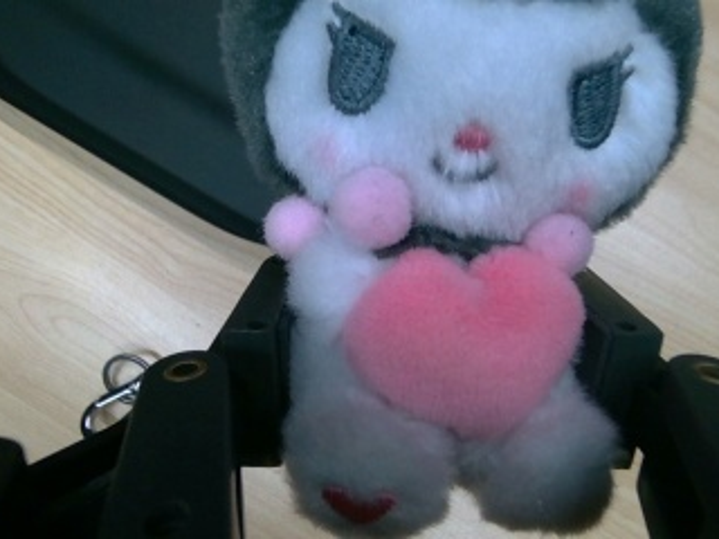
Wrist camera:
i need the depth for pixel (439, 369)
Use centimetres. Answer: 6.3
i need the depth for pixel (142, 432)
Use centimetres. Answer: 5.8
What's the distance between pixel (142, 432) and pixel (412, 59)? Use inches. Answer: 2.2
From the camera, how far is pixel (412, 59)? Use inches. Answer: 2.4
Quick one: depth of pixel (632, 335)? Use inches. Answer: 2.8
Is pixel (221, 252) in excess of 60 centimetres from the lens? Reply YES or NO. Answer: NO
